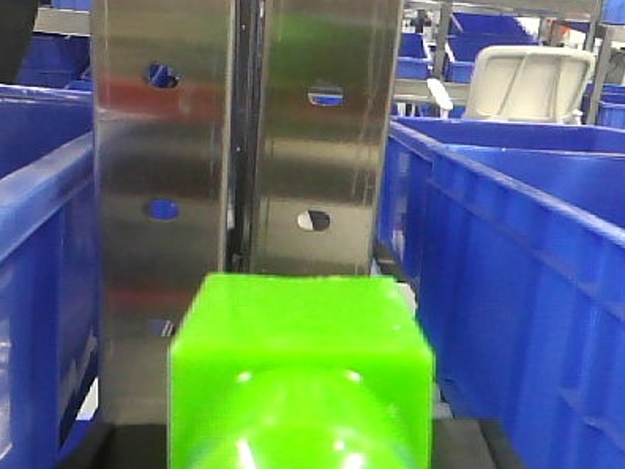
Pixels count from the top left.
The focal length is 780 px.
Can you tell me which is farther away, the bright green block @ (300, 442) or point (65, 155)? point (65, 155)
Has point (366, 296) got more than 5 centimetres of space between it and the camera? yes
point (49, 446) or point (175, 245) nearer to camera point (175, 245)
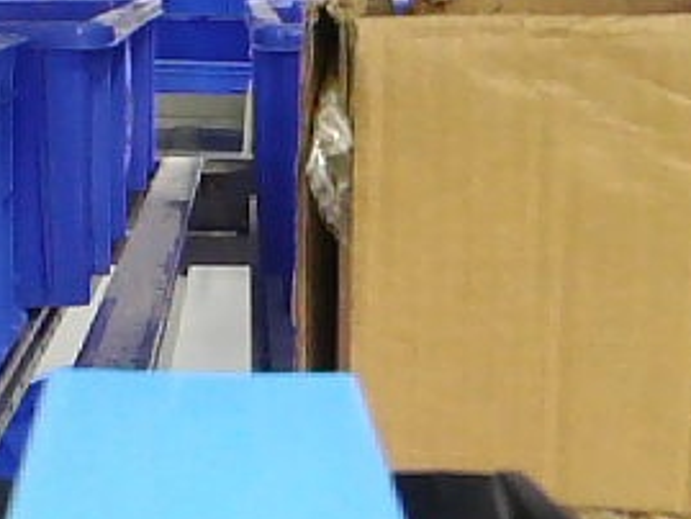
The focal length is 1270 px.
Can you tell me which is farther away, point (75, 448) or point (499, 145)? point (499, 145)
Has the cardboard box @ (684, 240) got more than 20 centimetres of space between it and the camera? yes
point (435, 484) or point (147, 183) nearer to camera point (435, 484)
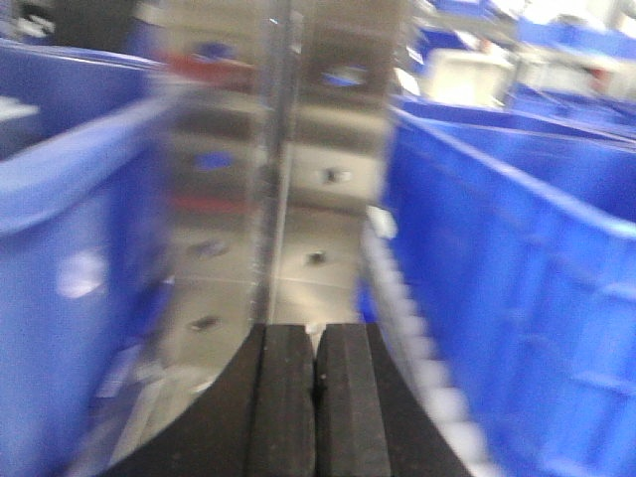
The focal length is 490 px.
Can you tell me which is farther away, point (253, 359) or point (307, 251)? point (307, 251)
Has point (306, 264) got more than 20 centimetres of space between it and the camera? yes
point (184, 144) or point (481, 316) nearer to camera point (184, 144)
